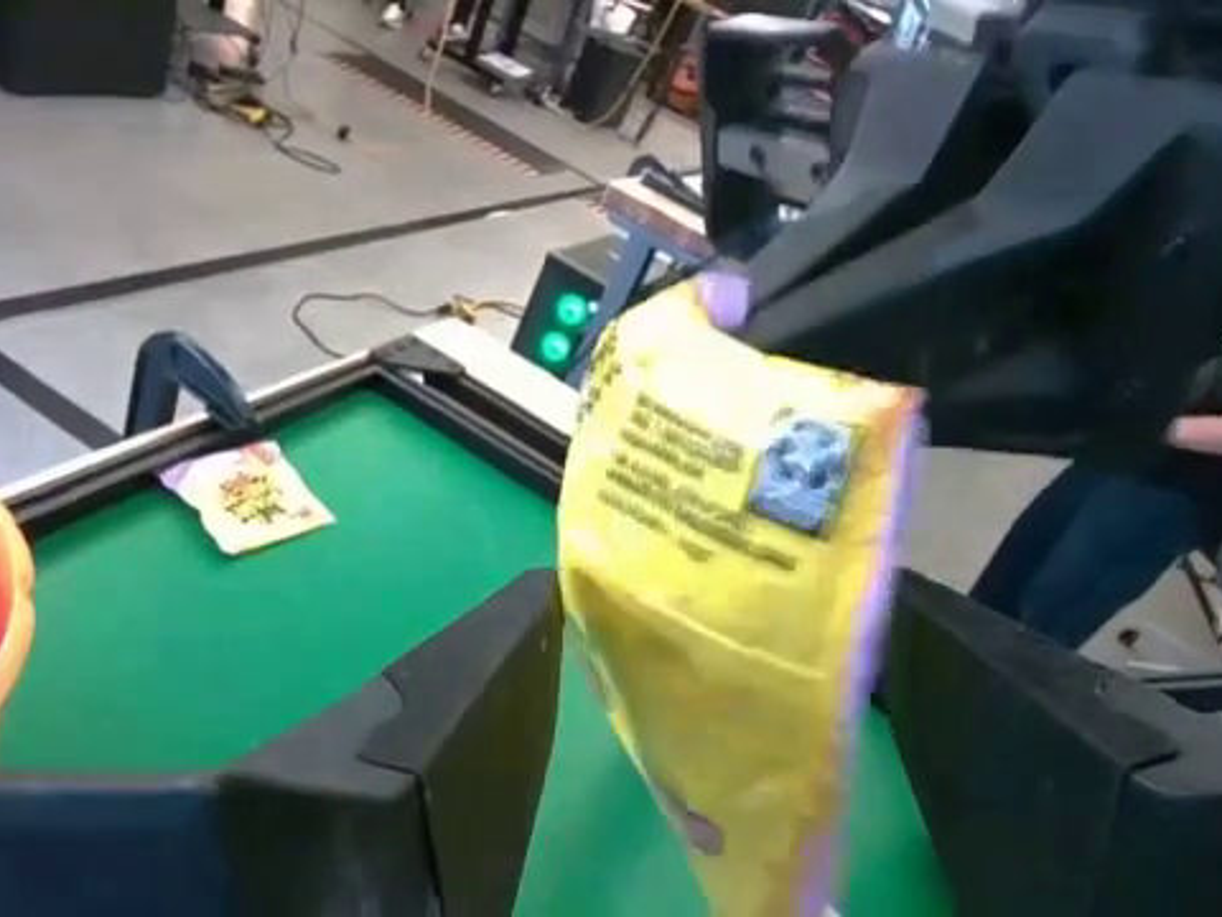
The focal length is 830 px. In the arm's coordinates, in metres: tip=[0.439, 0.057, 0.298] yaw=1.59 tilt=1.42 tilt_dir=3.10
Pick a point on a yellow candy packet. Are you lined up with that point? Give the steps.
Yellow candy packet: pixel (737, 536)
Going straight down, the gripper lands at: (728, 609)
Gap right in the image ≈ -0.007 m
Gap up in the image ≈ -0.009 m, after correcting for the viewing angle (in raw pixels, the point is above the landing spot)
Image right, in the arm's axes = (cos(yaw), sin(yaw)) = (cos(1.59), sin(1.59)) = (-0.019, 1.000)
Image up, in the arm's axes = (-sin(yaw), cos(yaw)) = (-1.000, -0.019)
Move = gap right × image right + gap up × image up = -0.007 × (-0.019, 1.000) + (-0.009) × (-1.000, -0.019) = (0.009, -0.007) m
Target = tip + move = (0.439, 0.057) + (0.009, -0.007) = (0.448, 0.050) m
Distance to move = √(0.009² + (-0.007)²) = 0.011 m
Lined up (within 0.02 m)? 0.011 < 0.02, so yes
